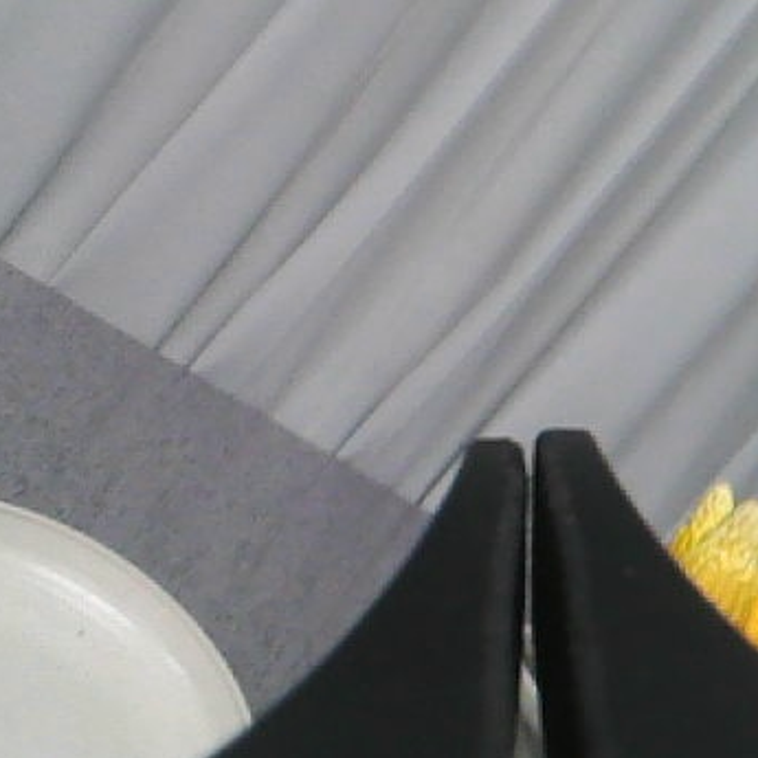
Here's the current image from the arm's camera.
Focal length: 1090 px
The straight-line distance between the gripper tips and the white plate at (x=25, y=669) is 0.398 meters.
